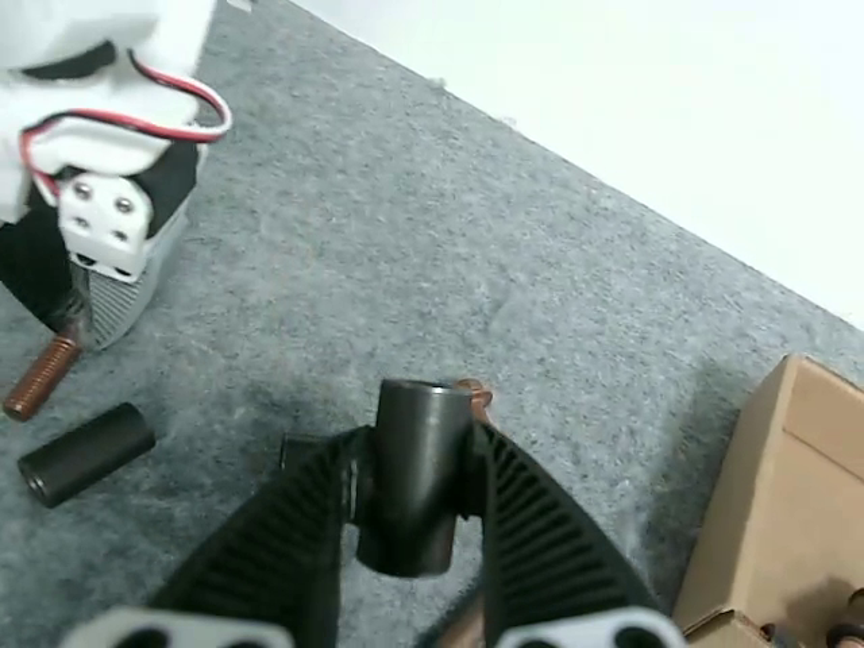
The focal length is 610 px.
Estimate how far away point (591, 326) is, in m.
0.323
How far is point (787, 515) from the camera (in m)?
0.271
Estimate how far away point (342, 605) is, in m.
0.187
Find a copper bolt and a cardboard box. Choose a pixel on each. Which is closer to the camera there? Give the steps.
Copper bolt: pixel (56, 361), depth ≈ 20.3 cm
Cardboard box: pixel (778, 554), depth ≈ 25.4 cm
Comparison: 20.3 < 25.4
Closer to the camera: copper bolt
